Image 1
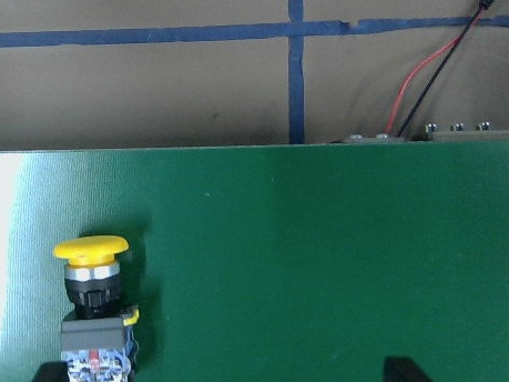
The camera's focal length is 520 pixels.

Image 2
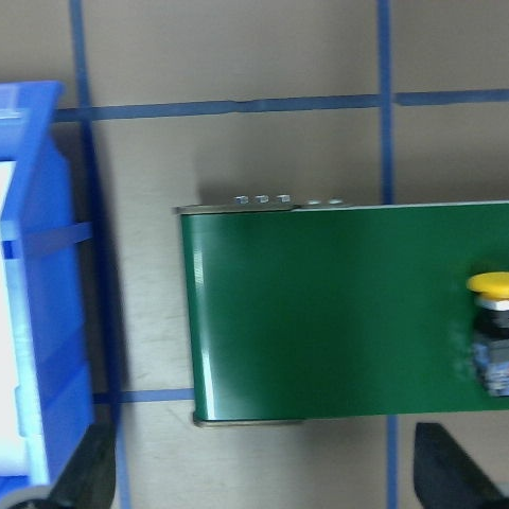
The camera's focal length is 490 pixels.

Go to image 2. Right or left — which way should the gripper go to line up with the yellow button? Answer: Right.
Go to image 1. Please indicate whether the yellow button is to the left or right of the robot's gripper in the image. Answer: Left.
